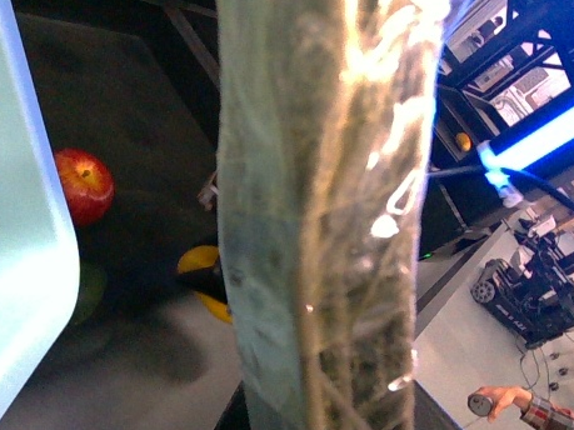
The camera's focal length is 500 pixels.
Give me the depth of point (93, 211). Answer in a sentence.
Looking through the camera, point (93, 211) is about 50.1cm away.

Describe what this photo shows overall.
A blurry, transparent bag or wrapper with tan and dark areas fills the middle of this tilted close-up. Behind it are a shiny red fruit, something yellow and a dark surface, with a pale panel along the left edge. On the right are a bright blue-white light, a cluttered background and part of a hand or arm near the bottom corner.

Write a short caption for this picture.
Robot's-eye view past a clear wrapper

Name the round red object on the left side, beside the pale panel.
A shiny red apple, or a similar fruit

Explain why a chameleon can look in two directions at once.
Its eyes can move independently of each other.

